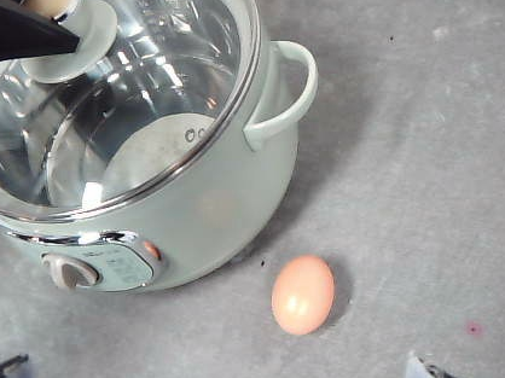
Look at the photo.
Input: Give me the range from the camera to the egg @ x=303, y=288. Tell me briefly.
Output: 15 in.
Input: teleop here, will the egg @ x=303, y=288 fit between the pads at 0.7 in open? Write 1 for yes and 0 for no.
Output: 0
